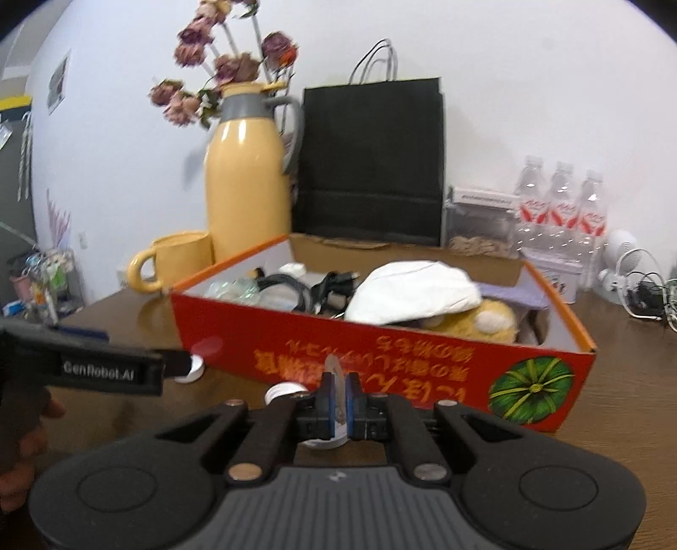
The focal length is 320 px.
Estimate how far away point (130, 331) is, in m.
0.315
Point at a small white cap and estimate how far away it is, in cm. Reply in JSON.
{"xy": [295, 270], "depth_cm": 34.5}
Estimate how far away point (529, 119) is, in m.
0.420
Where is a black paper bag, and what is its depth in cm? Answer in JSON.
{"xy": [372, 151], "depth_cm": 46.6}
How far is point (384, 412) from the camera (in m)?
0.095
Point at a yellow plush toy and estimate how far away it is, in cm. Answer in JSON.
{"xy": [492, 321], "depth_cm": 23.0}
